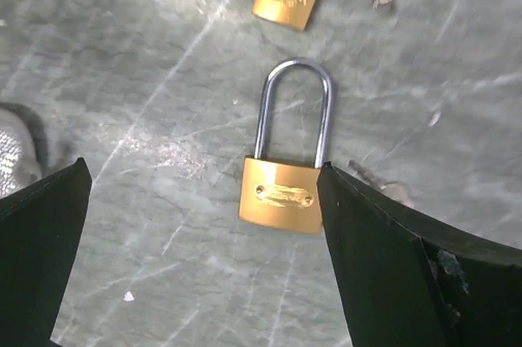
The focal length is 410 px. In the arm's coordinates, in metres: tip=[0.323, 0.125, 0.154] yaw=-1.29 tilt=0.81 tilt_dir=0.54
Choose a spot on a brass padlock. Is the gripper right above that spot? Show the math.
Brass padlock: pixel (278, 192)
Going straight down, the gripper lands at: (261, 132)
Gap right in the image ≈ 0.014 m
Gap up in the image ≈ -0.039 m
Image right, in the arm's axes = (cos(yaw), sin(yaw)) = (cos(-1.29), sin(-1.29)) = (0.277, -0.961)
Image up, in the arm's axes = (-sin(yaw), cos(yaw)) = (0.961, 0.277)
Move = gap right × image right + gap up × image up = 0.014 × (0.277, -0.961) + (-0.039) × (0.961, 0.277) = (-0.034, -0.024) m
New position = tip + move = (0.323, 0.125) + (-0.034, -0.024) = (0.289, 0.101) m
Length of the move = √((-0.034)² + (-0.024)²) = 0.042 m
Lined up (within 0.02 m)? 0.042 ≥ 0.02, so no
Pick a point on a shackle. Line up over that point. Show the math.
Shackle: pixel (272, 80)
Going straight down, the gripper lands at: (261, 132)
Gap right in the image ≈ 0.007 m
Gap up in the image ≈ 0.035 m
Image right, in the arm's axes = (cos(yaw), sin(yaw)) = (cos(-1.29), sin(-1.29)) = (0.277, -0.961)
Image up, in the arm's axes = (-sin(yaw), cos(yaw)) = (0.961, 0.277)
Move = gap right × image right + gap up × image up = 0.007 × (0.277, -0.961) + 0.035 × (0.961, 0.277) = (0.036, 0.003) m
New position = tip + move = (0.323, 0.125) + (0.036, 0.003) = (0.359, 0.128) m
Length of the move = √(0.036² + 0.003²) = 0.036 m
Lined up already (within 0.02 m)? 0.036 ≥ 0.02, so no
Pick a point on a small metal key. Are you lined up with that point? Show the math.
Small metal key: pixel (396, 190)
Going straight down, the gripper lands at: (261, 132)
Gap right in the image ≈ 0.088 m
Gap up in the image ≈ -0.037 m
Image right, in the arm's axes = (cos(yaw), sin(yaw)) = (cos(-1.29), sin(-1.29)) = (0.277, -0.961)
Image up, in the arm's axes = (-sin(yaw), cos(yaw)) = (0.961, 0.277)
Move = gap right × image right + gap up × image up = 0.088 × (0.277, -0.961) + (-0.037) × (0.961, 0.277) = (-0.011, -0.095) m
New position = tip + move = (0.323, 0.125) + (-0.011, -0.095) = (0.312, 0.030) m
Length of the move = √((-0.011)² + (-0.095)²) = 0.096 m
Lined up (within 0.02 m)? 0.096 ≥ 0.02, so no
